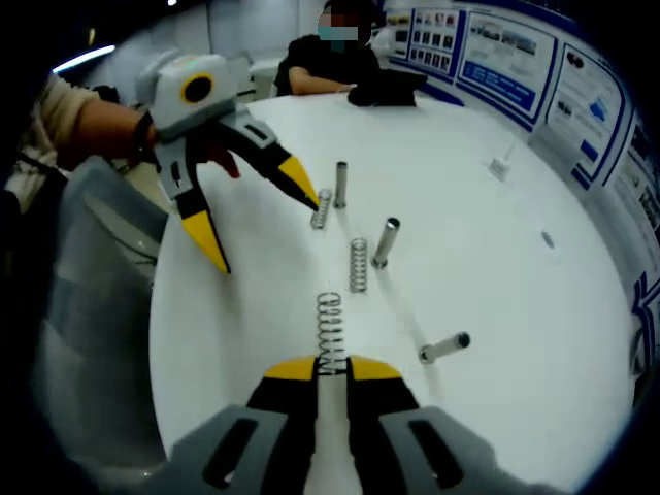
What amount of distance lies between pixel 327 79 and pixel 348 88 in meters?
0.076

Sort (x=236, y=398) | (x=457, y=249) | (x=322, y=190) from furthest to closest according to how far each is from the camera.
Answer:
1. (x=322, y=190)
2. (x=457, y=249)
3. (x=236, y=398)

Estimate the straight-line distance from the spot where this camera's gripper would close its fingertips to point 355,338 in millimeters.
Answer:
45

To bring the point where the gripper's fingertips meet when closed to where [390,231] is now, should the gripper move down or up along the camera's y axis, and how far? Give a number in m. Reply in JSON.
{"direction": "up", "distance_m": 0.079}

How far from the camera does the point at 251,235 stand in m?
0.223

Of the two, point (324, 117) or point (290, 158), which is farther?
point (324, 117)

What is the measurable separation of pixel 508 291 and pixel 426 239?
0.124m

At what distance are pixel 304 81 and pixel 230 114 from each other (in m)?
0.552

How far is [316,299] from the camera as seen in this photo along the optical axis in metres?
0.186

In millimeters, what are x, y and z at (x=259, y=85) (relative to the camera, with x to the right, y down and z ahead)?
(-899, -2044, 1912)

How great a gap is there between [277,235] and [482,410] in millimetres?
273

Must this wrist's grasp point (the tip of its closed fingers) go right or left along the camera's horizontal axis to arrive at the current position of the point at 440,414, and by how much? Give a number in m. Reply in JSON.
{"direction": "right", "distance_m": 0.030}

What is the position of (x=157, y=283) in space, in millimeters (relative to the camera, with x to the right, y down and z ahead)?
(-199, 32, 184)

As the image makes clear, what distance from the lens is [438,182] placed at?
295 millimetres

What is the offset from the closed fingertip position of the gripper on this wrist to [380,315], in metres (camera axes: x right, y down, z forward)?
(0.036, -0.009, 0.054)

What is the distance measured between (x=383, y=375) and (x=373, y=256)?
144 millimetres

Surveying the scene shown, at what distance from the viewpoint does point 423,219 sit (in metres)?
0.246

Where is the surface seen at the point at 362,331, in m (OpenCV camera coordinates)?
(0.024, 0.064, 0.171)

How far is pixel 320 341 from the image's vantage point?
0.163m

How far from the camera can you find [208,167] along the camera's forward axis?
0.999 ft

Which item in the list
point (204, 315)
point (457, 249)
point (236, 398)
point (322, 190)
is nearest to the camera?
point (236, 398)

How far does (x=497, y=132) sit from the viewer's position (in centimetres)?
54.9

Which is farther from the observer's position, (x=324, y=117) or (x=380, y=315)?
(x=324, y=117)

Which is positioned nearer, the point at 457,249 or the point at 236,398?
the point at 236,398

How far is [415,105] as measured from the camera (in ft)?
1.781

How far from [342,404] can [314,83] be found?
76.8 cm

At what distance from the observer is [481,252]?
0.222m
